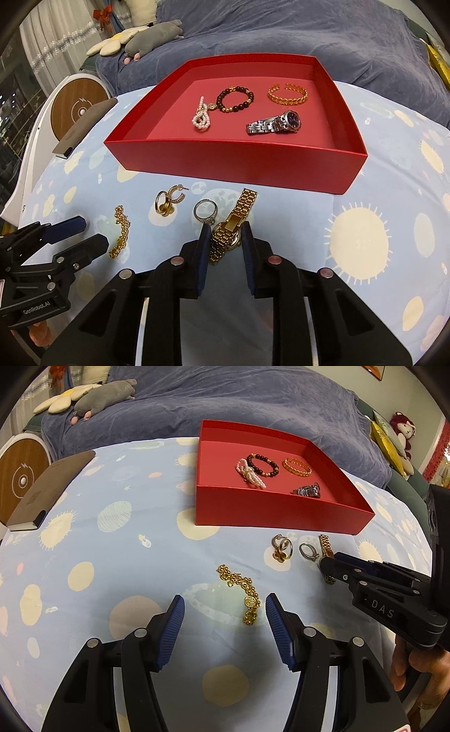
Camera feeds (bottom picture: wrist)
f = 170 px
> So is the point at (369, 593) further from the camera than 0.19 m, would you say? Answer in JSON.
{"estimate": false}
> Compare the depth of the point at (334, 450) and the point at (230, 504); which is closer to the camera? Answer in JSON.
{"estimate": "point at (230, 504)"}
> Work out how far the red box at (281, 512) is from the camera's viewpoint. (in m) Answer in JSON.
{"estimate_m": 0.169}
> From this vantage point, how far off is the point at (287, 681), in m? Answer in JSON.
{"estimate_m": 0.106}
> Which has more distance from the camera: the point at (358, 621) or the point at (334, 537)? Answer in JSON.
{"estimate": "point at (334, 537)"}
> Please estimate how far the red box at (281, 512) lies from the point at (230, 504). (in m) Answer in JSON.
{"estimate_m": 0.055}
> Distance of the point at (369, 593) relative to the point at (334, 537), in m? Answer in JSON.
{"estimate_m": 0.141}
> What's the distance to the point at (113, 531) from the camera position, in m? Answer in JSON.
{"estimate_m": 0.158}
